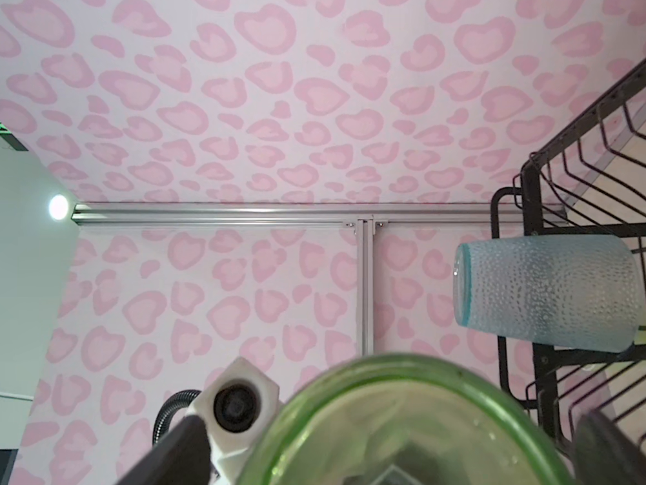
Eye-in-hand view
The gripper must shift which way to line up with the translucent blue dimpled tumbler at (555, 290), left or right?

right

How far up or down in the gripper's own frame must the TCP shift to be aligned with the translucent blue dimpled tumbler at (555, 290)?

down 9.9 cm

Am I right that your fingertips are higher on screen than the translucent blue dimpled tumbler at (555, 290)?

no

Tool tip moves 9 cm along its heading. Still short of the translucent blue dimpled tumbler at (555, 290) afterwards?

yes

